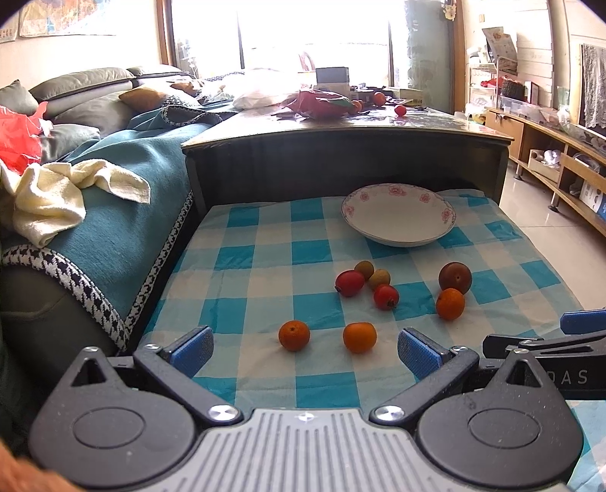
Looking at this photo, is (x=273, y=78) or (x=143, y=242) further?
(x=273, y=78)

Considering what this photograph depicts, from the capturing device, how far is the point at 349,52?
7.632 ft

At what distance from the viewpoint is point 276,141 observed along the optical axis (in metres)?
0.453

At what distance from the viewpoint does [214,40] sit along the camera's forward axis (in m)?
2.161

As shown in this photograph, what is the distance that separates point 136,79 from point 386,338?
6.385ft

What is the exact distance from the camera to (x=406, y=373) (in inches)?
9.26

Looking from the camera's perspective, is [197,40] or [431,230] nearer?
[431,230]

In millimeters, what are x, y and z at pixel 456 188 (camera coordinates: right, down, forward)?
(312, -121, 510)

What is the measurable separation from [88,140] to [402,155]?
896 millimetres

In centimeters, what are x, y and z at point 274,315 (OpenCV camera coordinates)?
(-3.3, 7.8, 31.2)

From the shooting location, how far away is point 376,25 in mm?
2093

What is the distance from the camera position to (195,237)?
45.5cm

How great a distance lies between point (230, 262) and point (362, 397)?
25.9 centimetres

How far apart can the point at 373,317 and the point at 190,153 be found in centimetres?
40.5

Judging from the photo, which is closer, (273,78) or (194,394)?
(194,394)

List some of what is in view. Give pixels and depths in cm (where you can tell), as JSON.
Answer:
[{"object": "blue-and-white checked cloth", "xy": [265, 273], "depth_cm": 37.4}, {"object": "teal blanket", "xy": [113, 197], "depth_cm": 29.5}, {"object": "cream towel", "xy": [56, 197]}, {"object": "empty white flowered bowl", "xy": [398, 214], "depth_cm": 45.2}, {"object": "dark wooden table", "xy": [341, 128], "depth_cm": 43.6}, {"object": "dark red plum", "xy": [454, 277], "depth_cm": 28.7}]

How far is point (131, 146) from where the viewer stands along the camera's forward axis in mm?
394

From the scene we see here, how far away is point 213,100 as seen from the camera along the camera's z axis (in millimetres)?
1567
